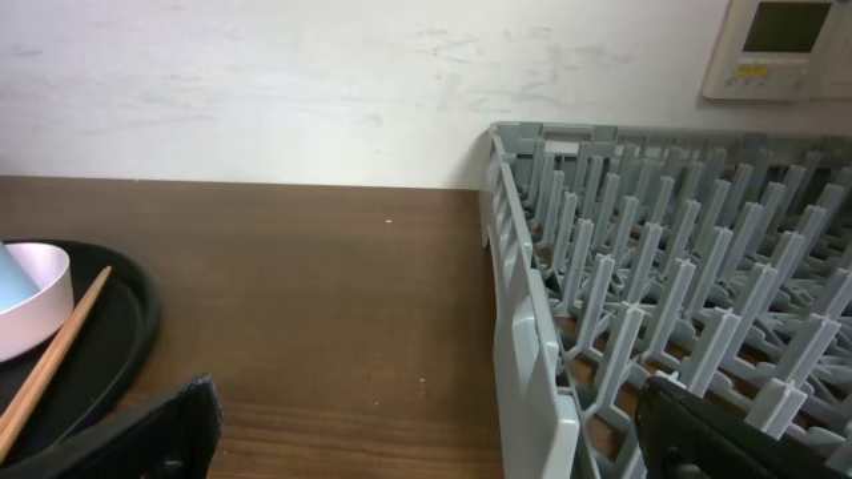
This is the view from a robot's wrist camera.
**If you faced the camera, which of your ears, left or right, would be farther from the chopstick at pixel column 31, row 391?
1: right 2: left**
2: left

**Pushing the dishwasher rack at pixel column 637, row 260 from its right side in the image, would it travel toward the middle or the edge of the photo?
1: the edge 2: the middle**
2: the middle

